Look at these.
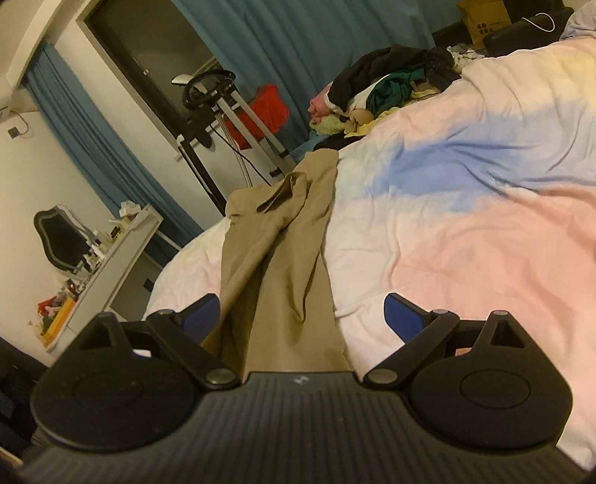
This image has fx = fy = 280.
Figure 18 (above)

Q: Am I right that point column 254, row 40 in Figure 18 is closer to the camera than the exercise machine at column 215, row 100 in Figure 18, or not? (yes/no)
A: No.
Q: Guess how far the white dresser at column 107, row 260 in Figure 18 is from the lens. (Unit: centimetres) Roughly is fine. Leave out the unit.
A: 124
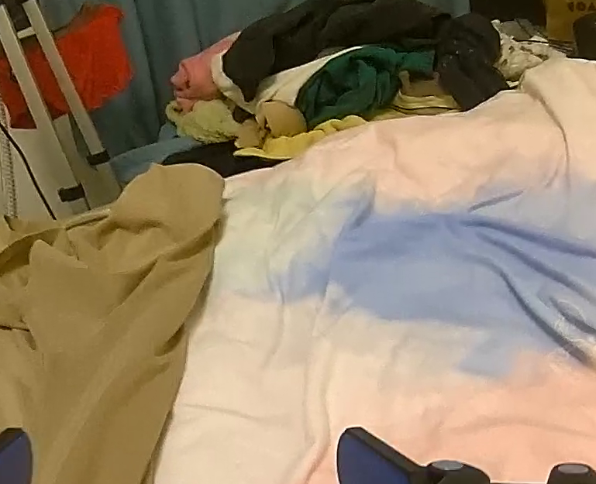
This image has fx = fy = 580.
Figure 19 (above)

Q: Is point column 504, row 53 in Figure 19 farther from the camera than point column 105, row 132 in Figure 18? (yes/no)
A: No.
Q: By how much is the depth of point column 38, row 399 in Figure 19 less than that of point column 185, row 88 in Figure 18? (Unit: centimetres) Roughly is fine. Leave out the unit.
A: 56
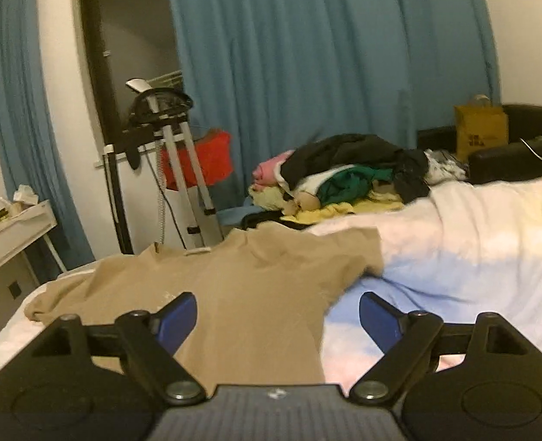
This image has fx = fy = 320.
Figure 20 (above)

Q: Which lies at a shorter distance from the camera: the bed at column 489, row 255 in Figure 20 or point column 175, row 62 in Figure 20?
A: bed at column 489, row 255 in Figure 20
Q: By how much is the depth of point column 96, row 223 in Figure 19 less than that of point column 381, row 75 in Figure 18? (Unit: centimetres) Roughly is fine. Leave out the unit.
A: 50
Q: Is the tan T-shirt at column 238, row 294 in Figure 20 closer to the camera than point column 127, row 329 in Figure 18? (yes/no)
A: No.
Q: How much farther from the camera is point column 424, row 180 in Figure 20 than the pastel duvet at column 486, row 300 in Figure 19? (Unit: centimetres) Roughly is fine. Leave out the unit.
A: 78
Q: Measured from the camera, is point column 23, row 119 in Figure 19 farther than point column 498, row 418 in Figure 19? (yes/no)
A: Yes.
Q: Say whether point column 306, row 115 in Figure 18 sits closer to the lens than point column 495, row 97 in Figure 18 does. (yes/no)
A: No.
